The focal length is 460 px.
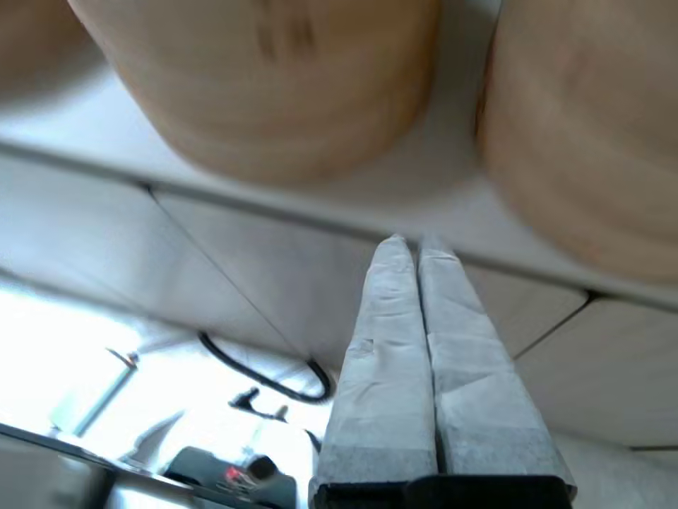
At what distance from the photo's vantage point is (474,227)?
348 mm

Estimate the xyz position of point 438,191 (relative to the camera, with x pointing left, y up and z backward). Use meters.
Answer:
(-0.081, 0.051, -0.366)

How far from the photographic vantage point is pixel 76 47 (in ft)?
1.480

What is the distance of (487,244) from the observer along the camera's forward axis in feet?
1.114

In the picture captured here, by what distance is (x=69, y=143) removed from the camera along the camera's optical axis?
1.354 feet

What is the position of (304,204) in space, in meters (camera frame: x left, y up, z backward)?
(0.027, 0.040, -0.371)

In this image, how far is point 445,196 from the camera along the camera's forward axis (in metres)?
0.363

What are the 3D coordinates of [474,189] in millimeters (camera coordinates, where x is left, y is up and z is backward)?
(-110, 53, -362)

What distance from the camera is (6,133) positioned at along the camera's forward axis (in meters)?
0.424

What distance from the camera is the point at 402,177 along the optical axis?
375 mm

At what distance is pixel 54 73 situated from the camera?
443mm

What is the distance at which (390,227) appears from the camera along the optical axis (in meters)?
0.359
